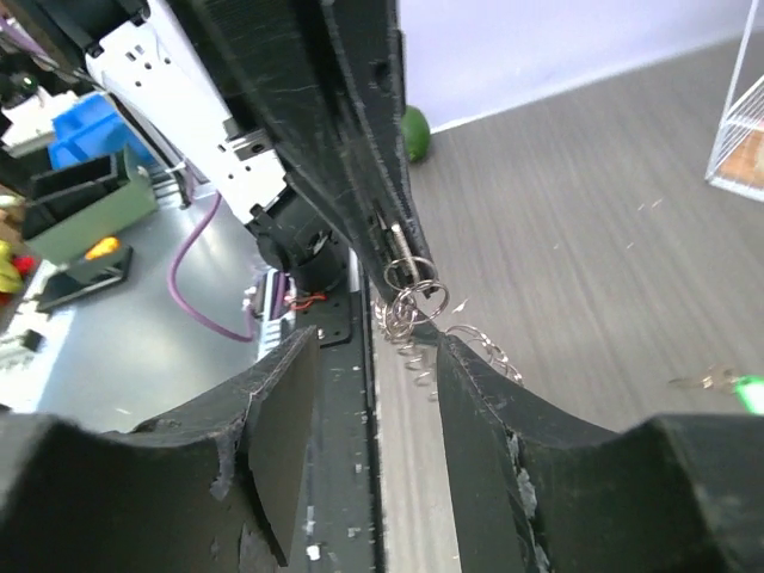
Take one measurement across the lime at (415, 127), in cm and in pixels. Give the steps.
Physical span ≈ 7.5 cm
Edges: (410, 105), (422, 159)
Apparent span = √((422 − 410)² + (159 − 105)²) = 55 px
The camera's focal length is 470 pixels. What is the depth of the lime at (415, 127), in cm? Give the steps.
Depth = focal length × physical span ÷ apparent span = 470 × 7.5 ÷ 55 = 64.1 cm
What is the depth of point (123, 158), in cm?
79.0
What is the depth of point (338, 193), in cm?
15.8
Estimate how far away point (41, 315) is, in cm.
73.1
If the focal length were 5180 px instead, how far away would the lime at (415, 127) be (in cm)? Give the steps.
Depth = focal length × physical span ÷ apparent span = 5180 × 7.5 ÷ 55 = 706.4 cm
